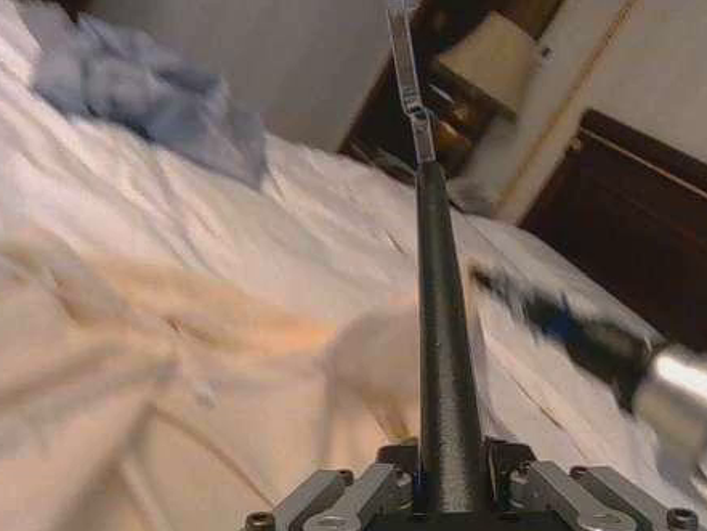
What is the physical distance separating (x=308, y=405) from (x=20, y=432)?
0.266 meters

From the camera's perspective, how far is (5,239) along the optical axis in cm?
60.9

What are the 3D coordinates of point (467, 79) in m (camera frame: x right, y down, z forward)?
(0.467, -0.756, 2.598)

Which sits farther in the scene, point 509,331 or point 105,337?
point 509,331

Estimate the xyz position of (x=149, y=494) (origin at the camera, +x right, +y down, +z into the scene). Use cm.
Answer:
(-13.2, 14.9, 41.4)

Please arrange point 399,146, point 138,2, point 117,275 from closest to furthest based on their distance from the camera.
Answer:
point 117,275 < point 138,2 < point 399,146

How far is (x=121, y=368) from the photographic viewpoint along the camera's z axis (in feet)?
1.731

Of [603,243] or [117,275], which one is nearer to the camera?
[117,275]

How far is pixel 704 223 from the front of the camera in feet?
6.258

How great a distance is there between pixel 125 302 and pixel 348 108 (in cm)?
352.6

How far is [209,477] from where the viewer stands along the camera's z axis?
46.5 cm

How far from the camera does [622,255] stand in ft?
6.929

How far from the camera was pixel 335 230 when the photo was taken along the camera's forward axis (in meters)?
1.230

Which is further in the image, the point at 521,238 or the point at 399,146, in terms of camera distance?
the point at 399,146

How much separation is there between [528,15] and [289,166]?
74.59 inches

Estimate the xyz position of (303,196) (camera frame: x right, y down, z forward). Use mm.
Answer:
(-101, -143, 1353)

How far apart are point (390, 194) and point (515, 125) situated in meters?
1.399

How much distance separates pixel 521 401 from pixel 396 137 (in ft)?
10.080

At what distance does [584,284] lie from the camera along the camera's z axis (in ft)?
6.482

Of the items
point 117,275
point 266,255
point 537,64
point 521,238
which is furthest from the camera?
point 537,64

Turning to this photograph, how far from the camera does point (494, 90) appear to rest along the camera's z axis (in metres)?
2.598

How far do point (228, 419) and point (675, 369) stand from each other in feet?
1.166

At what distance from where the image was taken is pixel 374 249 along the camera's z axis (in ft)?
4.028
